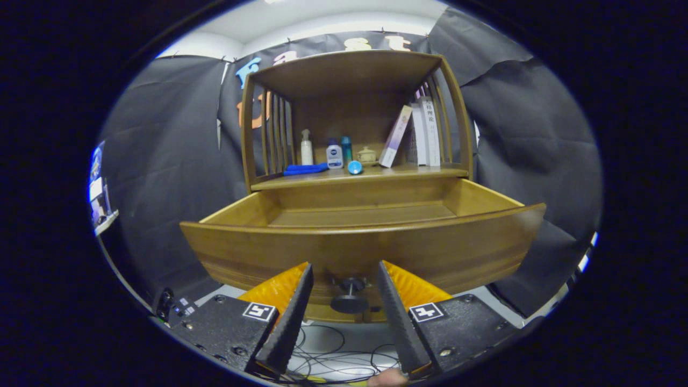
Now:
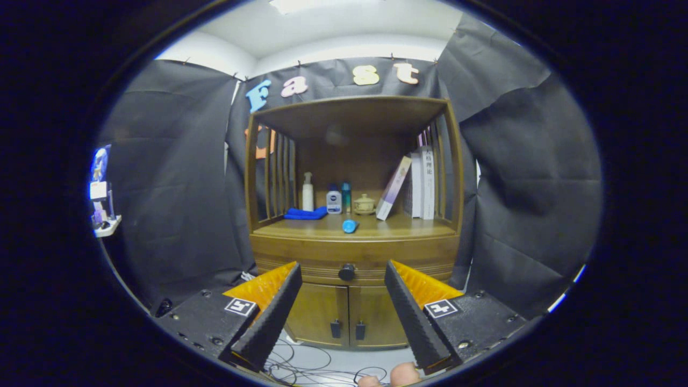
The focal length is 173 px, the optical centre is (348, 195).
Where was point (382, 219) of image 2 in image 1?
[388, 166]
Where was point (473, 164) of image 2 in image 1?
[471, 126]
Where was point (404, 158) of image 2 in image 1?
[404, 107]
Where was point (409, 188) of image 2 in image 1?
[412, 136]
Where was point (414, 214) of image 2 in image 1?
[419, 161]
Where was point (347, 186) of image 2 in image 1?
[347, 140]
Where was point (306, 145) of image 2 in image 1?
[302, 106]
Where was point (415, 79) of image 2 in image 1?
[407, 49]
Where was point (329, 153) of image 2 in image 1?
[326, 111]
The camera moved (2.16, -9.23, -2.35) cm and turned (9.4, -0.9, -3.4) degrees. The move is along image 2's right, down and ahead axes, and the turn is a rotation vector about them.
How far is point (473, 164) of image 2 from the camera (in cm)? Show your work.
Same point in image 1: (471, 126)
Lens distortion: too large to triangulate
Estimated depth ≈ 87.0 cm
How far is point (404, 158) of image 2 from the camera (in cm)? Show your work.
Same point in image 1: (404, 107)
Lens distortion: too large to triangulate
Estimated depth ≈ 53.5 cm
